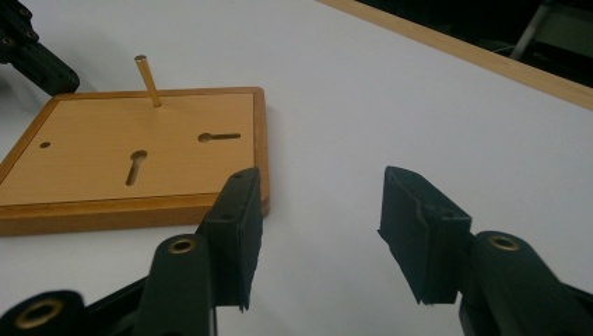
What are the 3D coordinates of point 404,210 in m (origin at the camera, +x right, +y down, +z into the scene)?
(0.030, 0.012, 0.084)

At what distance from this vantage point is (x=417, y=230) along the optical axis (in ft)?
0.25

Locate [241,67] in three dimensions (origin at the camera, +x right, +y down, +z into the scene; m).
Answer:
(-0.057, -0.104, 0.317)

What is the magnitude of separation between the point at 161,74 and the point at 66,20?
184 millimetres

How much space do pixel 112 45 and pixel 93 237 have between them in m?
0.25

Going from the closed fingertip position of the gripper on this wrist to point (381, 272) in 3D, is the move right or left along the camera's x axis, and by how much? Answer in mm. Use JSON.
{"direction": "right", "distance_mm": 41}

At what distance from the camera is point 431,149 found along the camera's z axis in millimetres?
250

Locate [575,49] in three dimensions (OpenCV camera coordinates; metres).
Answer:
(1.197, -0.505, 1.297)

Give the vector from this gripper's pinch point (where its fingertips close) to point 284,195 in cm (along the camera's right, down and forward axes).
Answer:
(-1.7, 1.3, 10.0)

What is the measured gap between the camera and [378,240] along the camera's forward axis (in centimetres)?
19.2

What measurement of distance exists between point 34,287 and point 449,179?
0.27m

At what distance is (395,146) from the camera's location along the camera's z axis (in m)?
0.25

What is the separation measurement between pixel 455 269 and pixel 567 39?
1.77 metres

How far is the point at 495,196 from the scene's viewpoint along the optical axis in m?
0.22

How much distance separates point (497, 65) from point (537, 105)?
4.09 inches

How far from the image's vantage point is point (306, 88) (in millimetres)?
297

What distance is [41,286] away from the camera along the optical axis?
16.4cm

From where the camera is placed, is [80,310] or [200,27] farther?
[200,27]

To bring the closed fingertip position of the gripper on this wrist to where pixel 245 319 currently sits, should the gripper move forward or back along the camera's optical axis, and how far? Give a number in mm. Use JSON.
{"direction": "forward", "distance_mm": 45}

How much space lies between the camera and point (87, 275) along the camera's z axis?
16.9 cm

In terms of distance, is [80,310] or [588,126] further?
[588,126]

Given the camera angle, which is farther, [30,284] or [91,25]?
[91,25]

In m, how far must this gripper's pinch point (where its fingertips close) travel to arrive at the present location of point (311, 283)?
0.08

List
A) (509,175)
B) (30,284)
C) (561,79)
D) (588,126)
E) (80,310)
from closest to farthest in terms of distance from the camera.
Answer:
(80,310)
(30,284)
(509,175)
(588,126)
(561,79)

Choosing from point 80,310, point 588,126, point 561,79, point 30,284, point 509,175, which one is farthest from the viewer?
point 561,79

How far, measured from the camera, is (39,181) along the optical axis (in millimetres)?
186

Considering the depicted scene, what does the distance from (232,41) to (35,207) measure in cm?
26.0
